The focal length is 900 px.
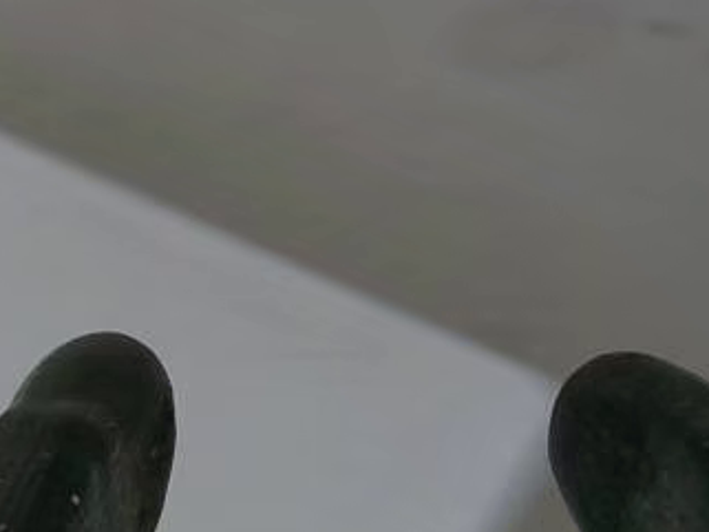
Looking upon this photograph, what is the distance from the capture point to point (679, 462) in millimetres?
78

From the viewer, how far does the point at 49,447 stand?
0.229 ft

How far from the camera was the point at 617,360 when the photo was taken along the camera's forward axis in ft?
0.322

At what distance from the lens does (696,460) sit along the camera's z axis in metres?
0.076

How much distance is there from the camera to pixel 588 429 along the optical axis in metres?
0.096

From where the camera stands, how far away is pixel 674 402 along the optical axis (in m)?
0.085

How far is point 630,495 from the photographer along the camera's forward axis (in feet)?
0.285
